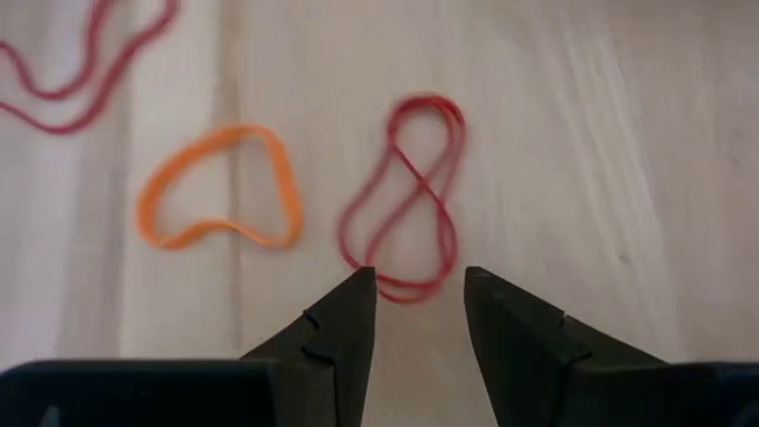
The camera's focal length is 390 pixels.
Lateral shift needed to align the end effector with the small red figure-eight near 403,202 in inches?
left 0.1in
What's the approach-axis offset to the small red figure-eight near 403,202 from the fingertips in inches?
1.3in
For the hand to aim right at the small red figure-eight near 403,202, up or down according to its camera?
up
